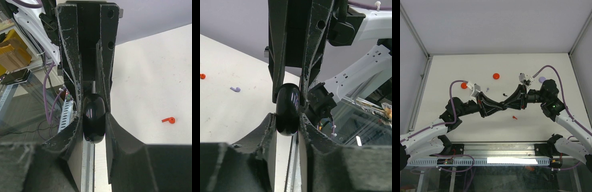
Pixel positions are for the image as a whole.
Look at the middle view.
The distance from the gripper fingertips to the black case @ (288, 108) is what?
1.0 inches
